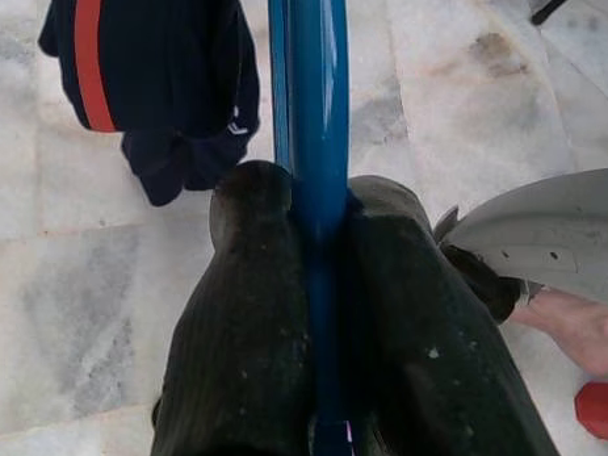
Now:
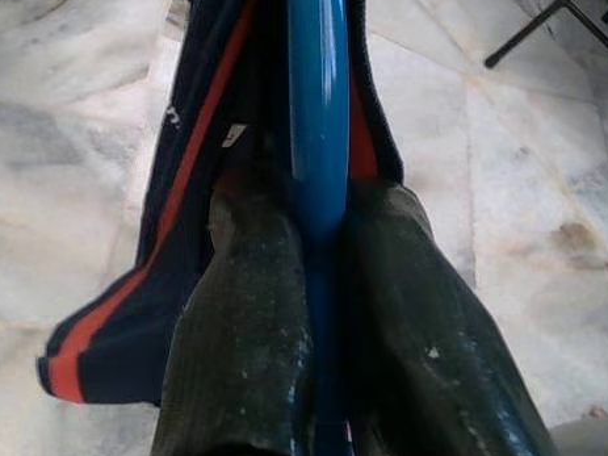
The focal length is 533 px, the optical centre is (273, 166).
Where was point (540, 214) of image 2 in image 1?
[457, 31]
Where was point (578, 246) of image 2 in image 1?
[495, 55]
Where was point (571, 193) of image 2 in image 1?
[484, 4]
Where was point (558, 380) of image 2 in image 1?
[486, 180]
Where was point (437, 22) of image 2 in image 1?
out of view
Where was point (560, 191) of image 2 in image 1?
[473, 3]
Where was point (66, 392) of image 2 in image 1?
moved
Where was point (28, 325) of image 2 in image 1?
out of view
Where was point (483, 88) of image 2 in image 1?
out of view
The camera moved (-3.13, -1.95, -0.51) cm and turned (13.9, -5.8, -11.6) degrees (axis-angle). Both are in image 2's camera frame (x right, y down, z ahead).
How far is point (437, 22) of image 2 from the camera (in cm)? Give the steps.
Match in image 1: out of view, so can't triangulate
Depth by eye ≈ 122.3 cm
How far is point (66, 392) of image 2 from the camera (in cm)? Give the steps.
Match in image 1: it moved, so can't triangulate
Depth by eye ≈ 19.2 cm
